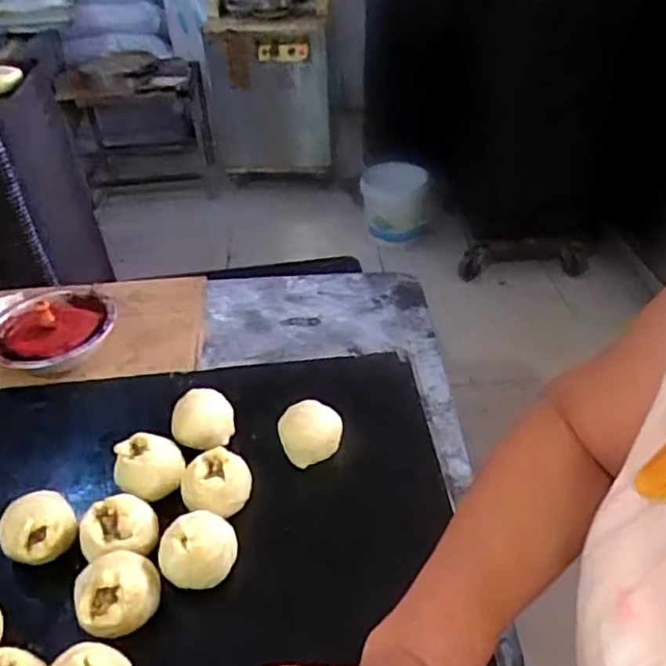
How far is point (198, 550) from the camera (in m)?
0.618
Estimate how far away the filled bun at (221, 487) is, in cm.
70.0
